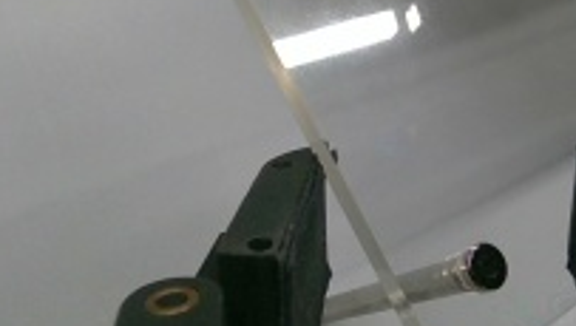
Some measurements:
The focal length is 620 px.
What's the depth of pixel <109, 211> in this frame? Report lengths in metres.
0.160 metres from the camera.

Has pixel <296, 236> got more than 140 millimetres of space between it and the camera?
no

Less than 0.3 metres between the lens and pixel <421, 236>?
yes

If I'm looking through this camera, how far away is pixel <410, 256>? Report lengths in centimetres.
It's about 16.2 centimetres away.

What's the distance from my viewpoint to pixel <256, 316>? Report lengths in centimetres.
The depth is 7.3 centimetres.

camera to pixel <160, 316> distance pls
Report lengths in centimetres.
Somewhere near 6.8 centimetres.

